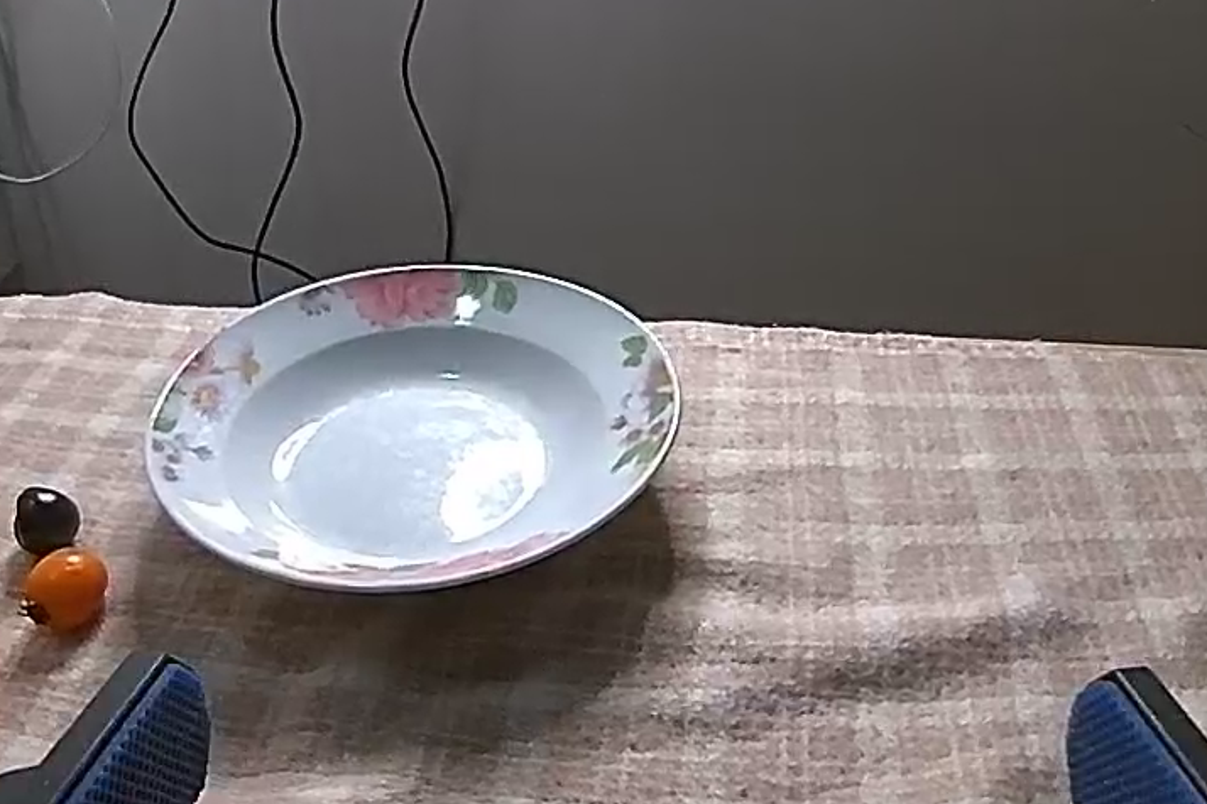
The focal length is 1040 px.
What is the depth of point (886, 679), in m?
0.28
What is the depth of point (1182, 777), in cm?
8.2
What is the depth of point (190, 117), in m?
0.68
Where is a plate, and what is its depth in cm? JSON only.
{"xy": [393, 429], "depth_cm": 36.5}
